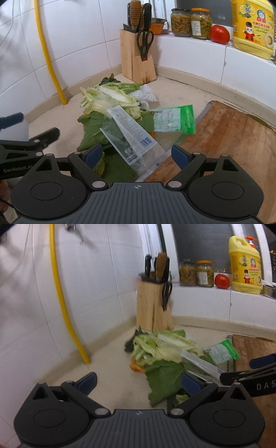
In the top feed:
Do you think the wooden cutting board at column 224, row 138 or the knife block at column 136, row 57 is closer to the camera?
the wooden cutting board
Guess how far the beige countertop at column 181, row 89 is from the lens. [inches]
16.4 inches
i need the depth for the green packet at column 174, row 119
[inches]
9.6 inches
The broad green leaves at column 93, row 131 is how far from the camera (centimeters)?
25.2 centimeters
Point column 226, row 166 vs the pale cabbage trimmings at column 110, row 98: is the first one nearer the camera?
yep
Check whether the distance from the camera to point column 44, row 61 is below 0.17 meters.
nope
